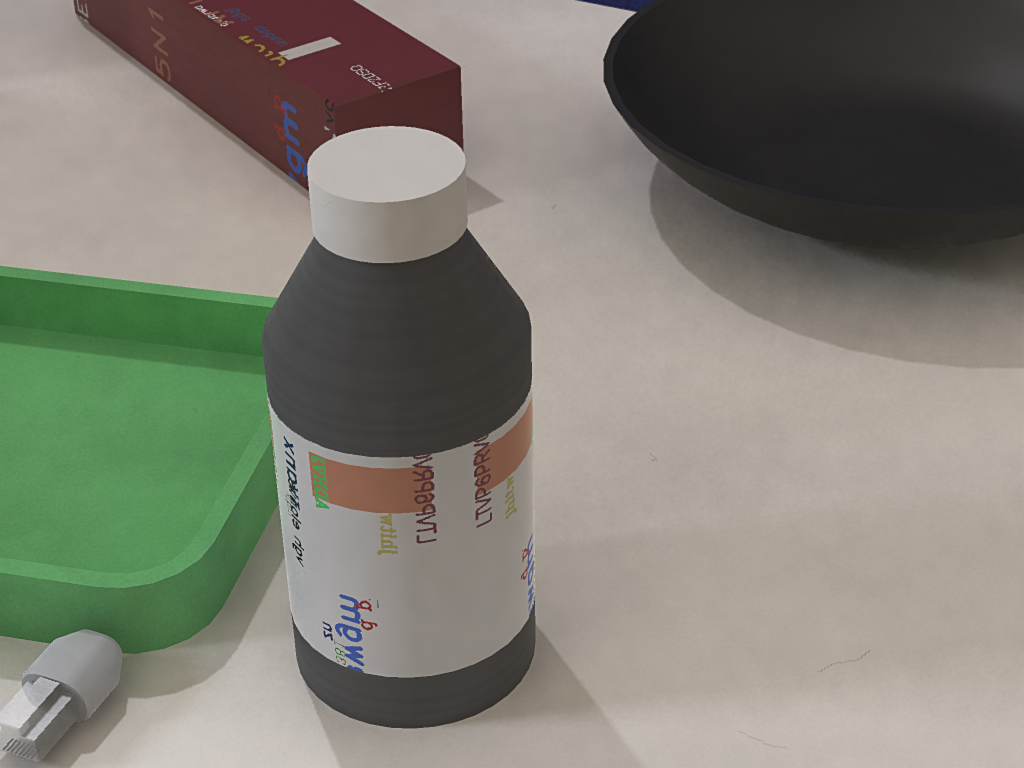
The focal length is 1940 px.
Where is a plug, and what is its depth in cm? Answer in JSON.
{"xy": [59, 692], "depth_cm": 41.2}
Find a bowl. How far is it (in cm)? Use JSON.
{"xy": [836, 112], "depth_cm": 63.6}
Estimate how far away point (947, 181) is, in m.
0.597
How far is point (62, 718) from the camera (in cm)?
40.9
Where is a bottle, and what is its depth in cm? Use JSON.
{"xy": [403, 440], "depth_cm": 37.1}
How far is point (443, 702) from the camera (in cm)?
41.2
